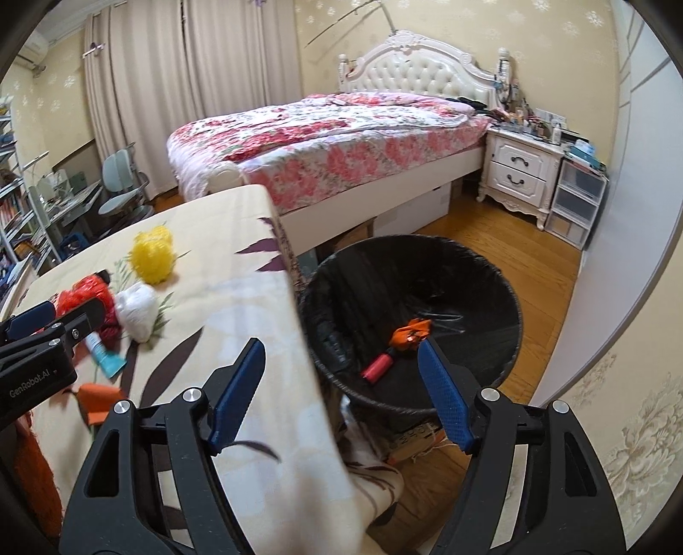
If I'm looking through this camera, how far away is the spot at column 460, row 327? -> about 36.0 centimeters
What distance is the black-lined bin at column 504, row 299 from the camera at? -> about 29.4 centimeters
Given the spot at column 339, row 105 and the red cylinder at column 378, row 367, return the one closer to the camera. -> the red cylinder at column 378, row 367
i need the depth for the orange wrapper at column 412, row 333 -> about 36.4 centimeters
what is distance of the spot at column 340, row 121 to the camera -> about 88.4 centimeters
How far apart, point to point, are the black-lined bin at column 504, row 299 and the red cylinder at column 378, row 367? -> about 19.5 centimeters
